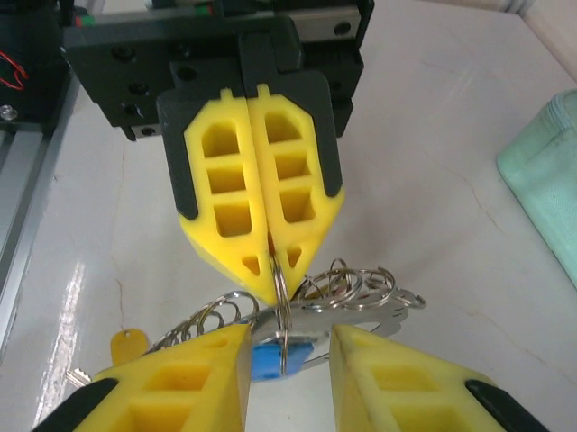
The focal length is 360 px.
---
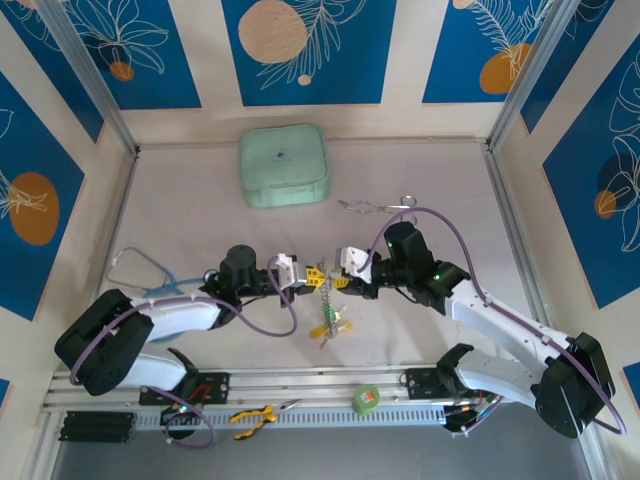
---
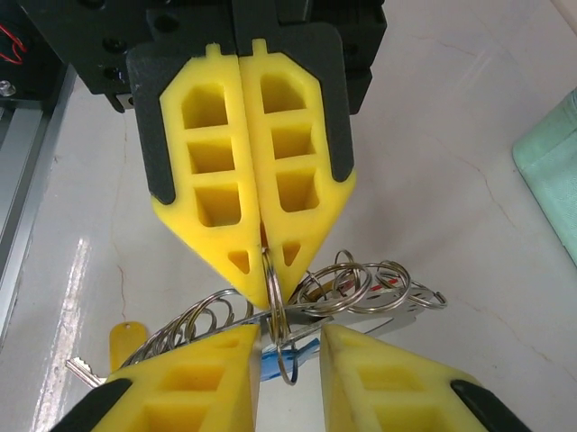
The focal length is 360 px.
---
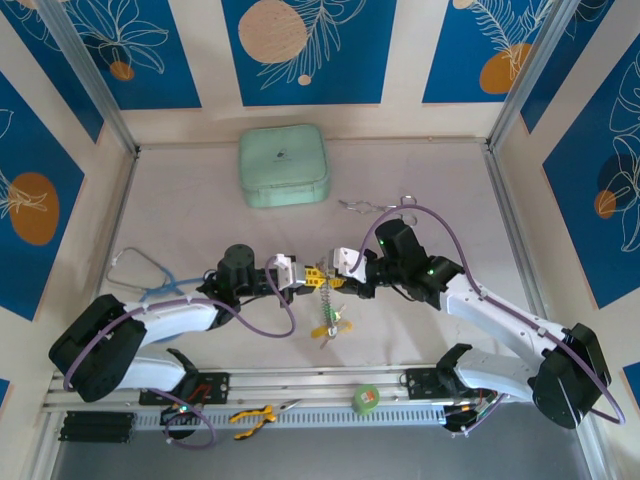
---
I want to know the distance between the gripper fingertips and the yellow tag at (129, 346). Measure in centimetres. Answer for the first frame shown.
Something like 18.7cm.
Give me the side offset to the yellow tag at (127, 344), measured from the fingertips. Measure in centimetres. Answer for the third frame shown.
10.7cm to the left, more or less.
